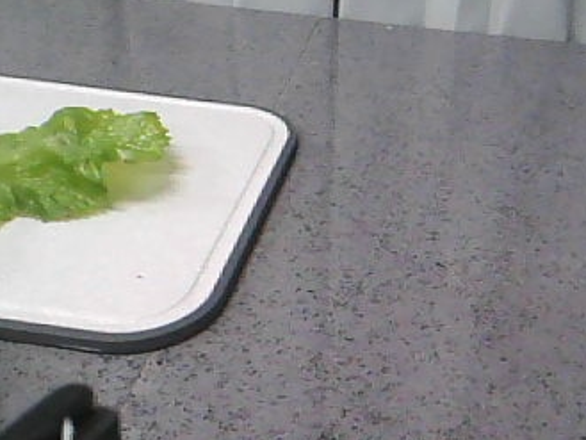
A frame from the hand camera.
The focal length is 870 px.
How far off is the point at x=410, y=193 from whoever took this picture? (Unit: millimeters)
~510 mm.
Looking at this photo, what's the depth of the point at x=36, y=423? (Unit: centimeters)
~10 cm.
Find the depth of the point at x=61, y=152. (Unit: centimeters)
~48 cm.
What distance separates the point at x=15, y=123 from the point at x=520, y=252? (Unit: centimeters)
~32 cm.
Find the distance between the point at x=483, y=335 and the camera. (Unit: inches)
~16 in.
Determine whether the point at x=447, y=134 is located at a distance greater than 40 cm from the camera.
Yes.
